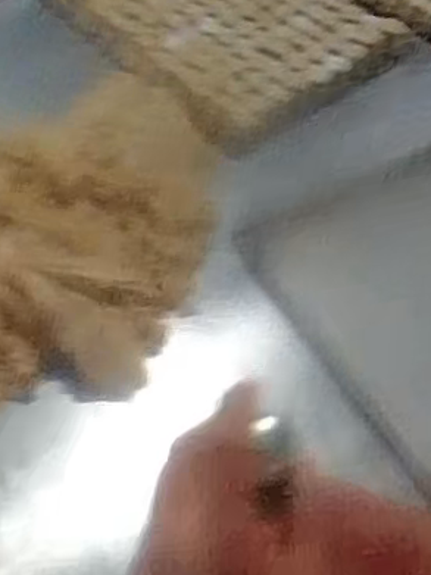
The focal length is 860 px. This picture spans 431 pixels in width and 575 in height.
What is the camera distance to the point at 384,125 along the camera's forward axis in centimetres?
106.9

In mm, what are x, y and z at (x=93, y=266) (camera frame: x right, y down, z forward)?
(-120, -20, 842)

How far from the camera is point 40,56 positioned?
1.099 meters

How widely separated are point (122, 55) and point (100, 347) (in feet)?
1.548

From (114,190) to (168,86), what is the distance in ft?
0.673

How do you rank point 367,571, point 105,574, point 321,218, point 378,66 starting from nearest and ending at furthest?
point 367,571
point 105,574
point 321,218
point 378,66

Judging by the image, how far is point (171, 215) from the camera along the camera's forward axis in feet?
2.996

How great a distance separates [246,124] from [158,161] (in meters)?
0.141

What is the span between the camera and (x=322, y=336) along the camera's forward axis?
0.895 m

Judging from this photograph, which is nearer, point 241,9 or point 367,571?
point 367,571

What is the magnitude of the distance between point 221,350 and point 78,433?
0.532 ft

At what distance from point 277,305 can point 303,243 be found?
83 millimetres

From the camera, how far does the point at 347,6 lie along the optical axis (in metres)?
1.186

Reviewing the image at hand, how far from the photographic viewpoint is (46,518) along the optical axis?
761 millimetres

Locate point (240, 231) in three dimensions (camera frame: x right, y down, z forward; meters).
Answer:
(0.027, -0.061, 0.934)

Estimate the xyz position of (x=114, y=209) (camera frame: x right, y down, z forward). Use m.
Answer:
(-0.105, -0.080, 0.882)

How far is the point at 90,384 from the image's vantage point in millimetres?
828

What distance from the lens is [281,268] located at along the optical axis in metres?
0.931

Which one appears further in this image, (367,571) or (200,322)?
(200,322)

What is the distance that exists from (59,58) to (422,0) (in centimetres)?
52.5

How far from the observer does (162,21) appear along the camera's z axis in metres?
1.124

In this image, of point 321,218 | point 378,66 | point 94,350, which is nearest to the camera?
point 94,350

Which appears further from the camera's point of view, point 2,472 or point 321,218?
point 321,218
